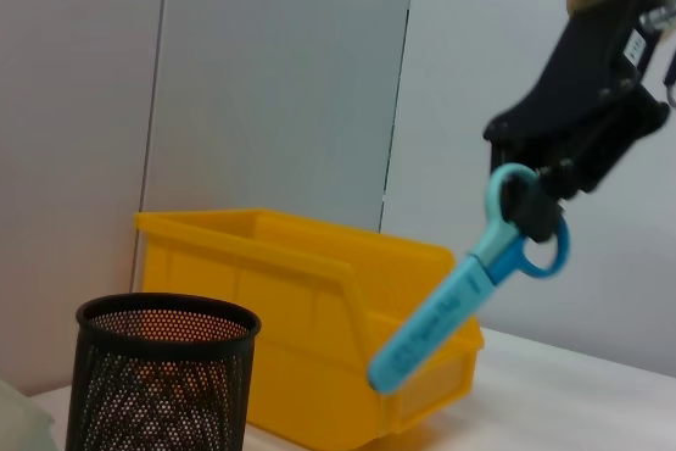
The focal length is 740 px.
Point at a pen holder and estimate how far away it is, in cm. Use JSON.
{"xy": [163, 376], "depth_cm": 30.7}
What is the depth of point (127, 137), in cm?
53.9
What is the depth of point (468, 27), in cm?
85.5
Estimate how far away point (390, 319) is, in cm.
56.0
